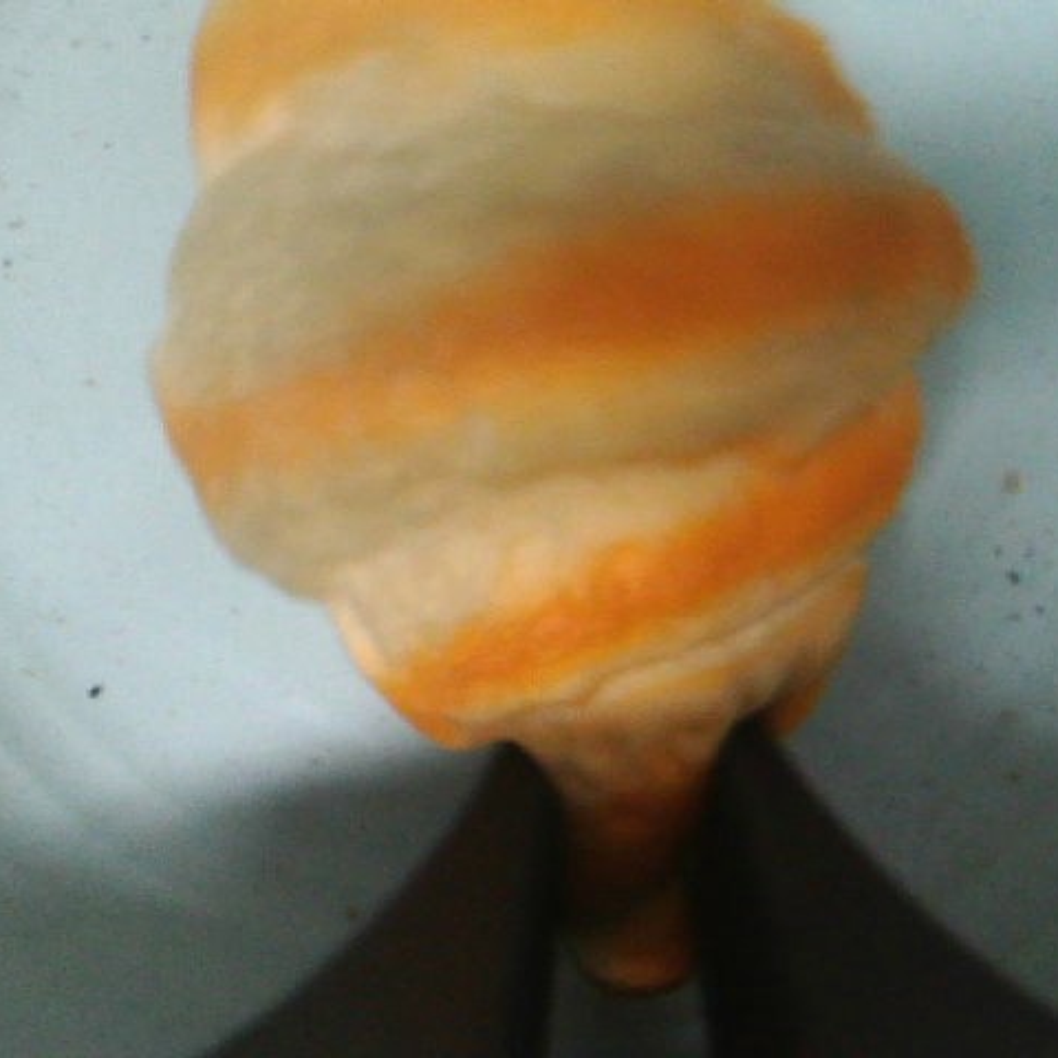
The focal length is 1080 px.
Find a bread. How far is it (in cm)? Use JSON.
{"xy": [558, 292], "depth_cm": 8.6}
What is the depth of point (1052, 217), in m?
0.143
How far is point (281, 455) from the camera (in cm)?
9.2
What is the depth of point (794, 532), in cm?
9.7
